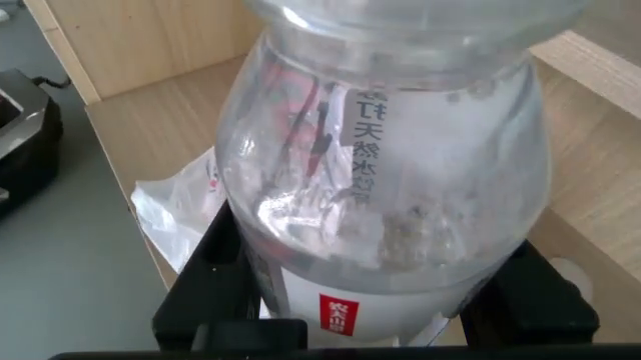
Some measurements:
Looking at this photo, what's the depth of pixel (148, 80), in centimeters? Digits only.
52.1
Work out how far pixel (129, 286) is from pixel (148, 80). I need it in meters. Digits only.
0.641
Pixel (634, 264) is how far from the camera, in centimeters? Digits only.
30.1
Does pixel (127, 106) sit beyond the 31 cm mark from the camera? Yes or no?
yes
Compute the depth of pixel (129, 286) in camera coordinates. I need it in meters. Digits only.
0.894
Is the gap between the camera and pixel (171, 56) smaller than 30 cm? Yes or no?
no
